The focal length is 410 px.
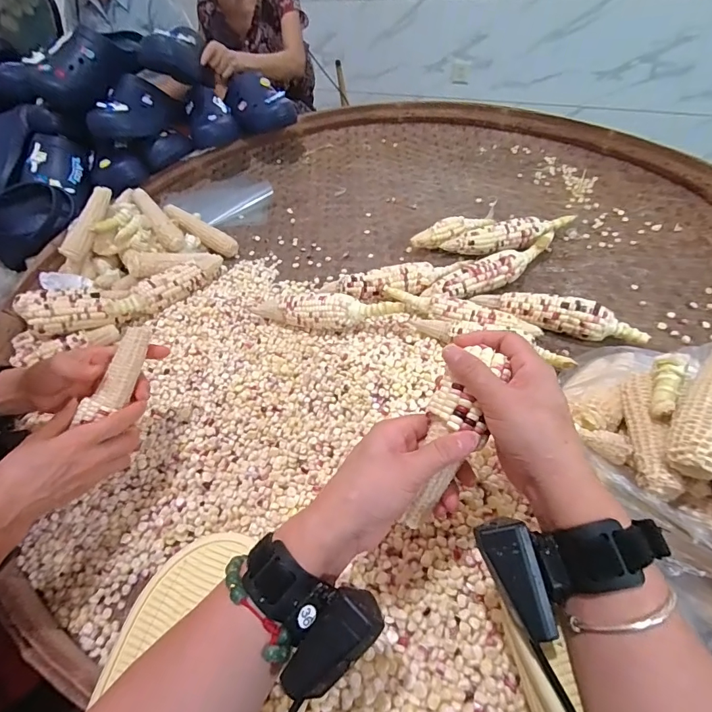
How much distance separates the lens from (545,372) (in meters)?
0.30

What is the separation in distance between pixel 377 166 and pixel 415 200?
19.8 centimetres

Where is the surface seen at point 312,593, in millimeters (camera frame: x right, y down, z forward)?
(-29, 157, 274)

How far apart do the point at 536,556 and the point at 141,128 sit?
1085 millimetres

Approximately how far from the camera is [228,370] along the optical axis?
1.911 ft

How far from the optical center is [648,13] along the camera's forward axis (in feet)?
5.36

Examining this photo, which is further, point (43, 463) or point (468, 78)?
point (468, 78)

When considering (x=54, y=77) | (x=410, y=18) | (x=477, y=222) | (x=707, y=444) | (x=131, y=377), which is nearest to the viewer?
(x=707, y=444)

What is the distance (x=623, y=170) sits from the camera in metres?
0.83

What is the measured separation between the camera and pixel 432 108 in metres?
1.06

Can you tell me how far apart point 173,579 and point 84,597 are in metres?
0.15

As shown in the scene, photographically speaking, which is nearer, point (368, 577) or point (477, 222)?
point (368, 577)

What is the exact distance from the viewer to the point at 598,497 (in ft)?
0.83

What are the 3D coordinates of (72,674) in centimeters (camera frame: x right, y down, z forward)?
(-23.7, 26.7, 34.6)

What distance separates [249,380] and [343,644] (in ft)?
1.21

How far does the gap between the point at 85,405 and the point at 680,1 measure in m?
2.35

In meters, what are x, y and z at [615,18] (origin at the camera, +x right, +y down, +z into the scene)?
(1.064, -1.384, 1.694)

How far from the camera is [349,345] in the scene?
0.59 metres

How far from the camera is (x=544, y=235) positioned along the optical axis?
70.0cm

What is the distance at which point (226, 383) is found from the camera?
565 mm

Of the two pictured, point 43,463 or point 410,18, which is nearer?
point 43,463

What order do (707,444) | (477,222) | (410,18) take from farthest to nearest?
(410,18) → (477,222) → (707,444)

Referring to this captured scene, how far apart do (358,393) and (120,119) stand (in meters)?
0.83
